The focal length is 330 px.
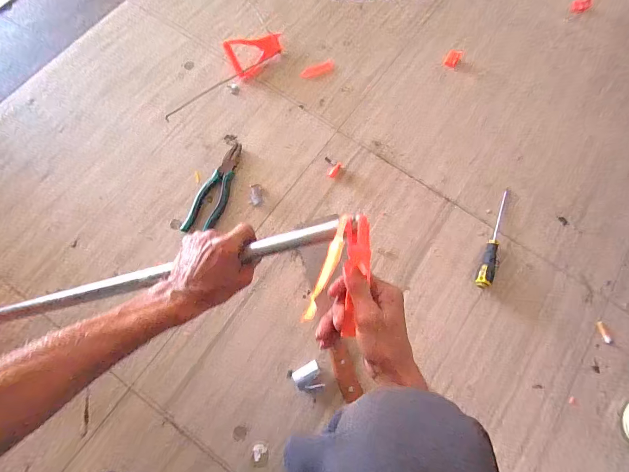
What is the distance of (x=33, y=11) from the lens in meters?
0.73

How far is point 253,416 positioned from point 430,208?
18.68 inches

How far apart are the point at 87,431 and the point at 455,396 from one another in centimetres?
58.4

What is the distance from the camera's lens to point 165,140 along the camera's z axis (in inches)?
25.32

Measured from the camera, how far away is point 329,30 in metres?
0.74

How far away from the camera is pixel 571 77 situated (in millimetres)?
722

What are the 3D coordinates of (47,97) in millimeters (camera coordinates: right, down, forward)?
(-546, -284, 669)

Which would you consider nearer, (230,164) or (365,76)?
(230,164)

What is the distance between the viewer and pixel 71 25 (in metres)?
0.75

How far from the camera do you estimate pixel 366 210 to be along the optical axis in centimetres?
61.8

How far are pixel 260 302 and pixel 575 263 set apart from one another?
574mm

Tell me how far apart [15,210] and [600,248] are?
1.10 metres

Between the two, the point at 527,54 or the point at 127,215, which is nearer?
the point at 127,215

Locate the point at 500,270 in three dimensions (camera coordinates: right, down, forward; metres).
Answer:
(0.337, 0.062, 0.591)

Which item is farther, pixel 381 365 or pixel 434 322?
pixel 434 322

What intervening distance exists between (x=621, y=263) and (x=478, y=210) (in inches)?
10.81

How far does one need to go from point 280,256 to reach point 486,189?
0.42 m

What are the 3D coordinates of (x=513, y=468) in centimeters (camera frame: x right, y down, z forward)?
(31.0, 36.4, 51.0)

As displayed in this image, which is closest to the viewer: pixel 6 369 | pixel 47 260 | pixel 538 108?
pixel 6 369

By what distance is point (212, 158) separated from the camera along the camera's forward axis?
2.084 feet

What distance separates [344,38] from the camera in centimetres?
73.3

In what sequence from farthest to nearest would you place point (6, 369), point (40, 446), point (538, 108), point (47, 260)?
point (538, 108)
point (47, 260)
point (40, 446)
point (6, 369)

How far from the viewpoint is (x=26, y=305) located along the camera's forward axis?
477mm
